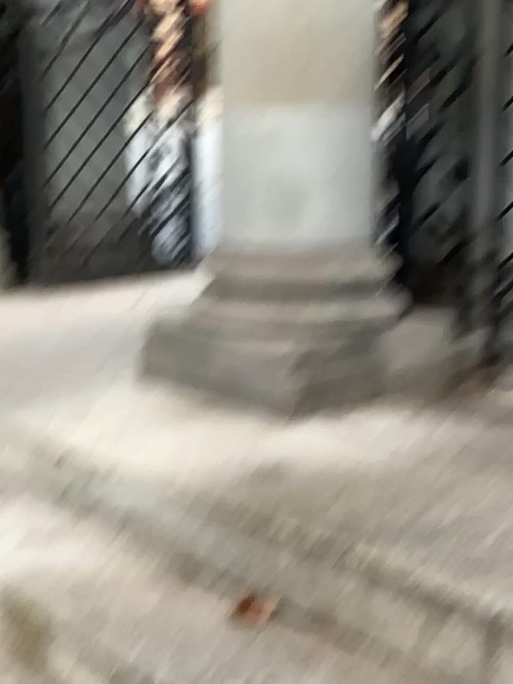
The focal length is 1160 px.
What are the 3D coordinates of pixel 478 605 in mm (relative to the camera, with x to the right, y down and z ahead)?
(308, 366, 1623)

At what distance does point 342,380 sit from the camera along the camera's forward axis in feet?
8.79

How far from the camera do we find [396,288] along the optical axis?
9.85 feet

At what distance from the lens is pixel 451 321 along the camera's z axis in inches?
120

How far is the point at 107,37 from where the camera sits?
4.75 metres

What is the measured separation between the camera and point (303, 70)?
260 cm

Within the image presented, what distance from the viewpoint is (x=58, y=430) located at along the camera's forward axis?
8.62 ft

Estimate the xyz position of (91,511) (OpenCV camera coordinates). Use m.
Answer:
(-0.33, 0.34, 2.31)

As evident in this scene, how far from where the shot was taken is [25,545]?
2239 millimetres

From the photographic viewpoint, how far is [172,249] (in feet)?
16.0

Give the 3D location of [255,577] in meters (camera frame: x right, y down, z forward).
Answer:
(0.00, 0.40, 1.95)

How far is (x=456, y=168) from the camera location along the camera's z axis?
3.10 meters
